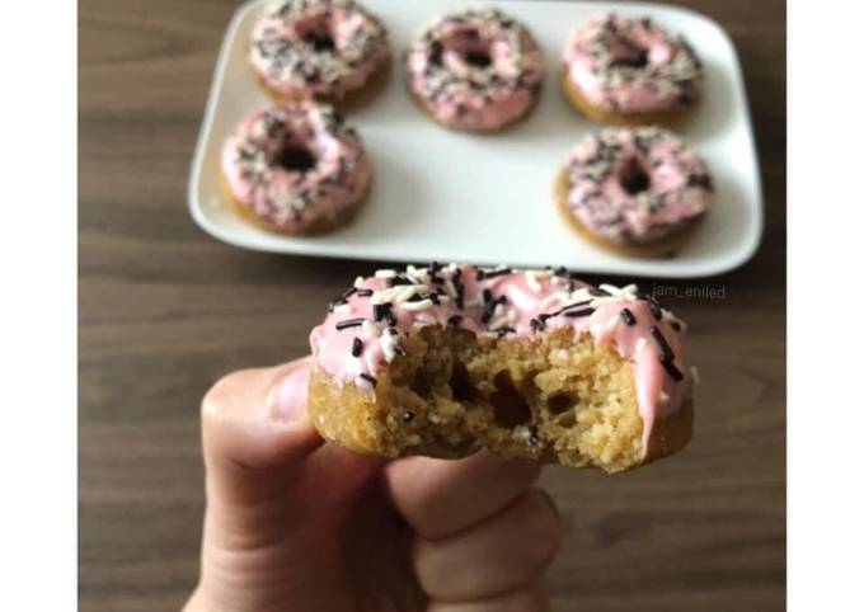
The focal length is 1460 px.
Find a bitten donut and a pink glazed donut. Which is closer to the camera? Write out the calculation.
Bitten donut: at (502, 367), depth ≈ 33.6 cm
Pink glazed donut: at (634, 191), depth ≈ 61.5 cm
Compare the depths: 33.6 < 61.5
Closer: bitten donut
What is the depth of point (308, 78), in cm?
60.9
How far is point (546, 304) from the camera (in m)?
0.34
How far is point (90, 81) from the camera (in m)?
0.60
